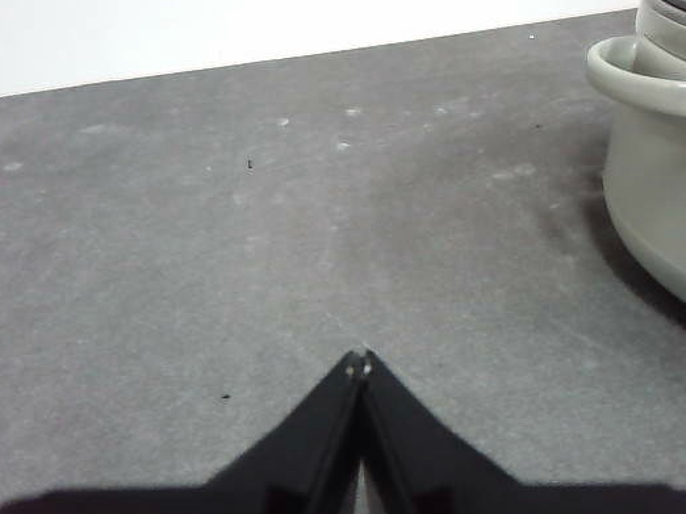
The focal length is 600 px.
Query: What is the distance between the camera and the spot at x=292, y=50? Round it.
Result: Roughly 72 centimeters.
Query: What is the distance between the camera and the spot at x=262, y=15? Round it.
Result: Roughly 69 centimeters.
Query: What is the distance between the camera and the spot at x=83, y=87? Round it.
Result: Roughly 71 centimeters.
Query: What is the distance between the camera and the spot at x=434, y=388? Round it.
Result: Roughly 26 centimeters.
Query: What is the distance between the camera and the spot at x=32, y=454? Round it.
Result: Roughly 26 centimeters.
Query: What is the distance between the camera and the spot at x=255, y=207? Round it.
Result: Roughly 42 centimeters.
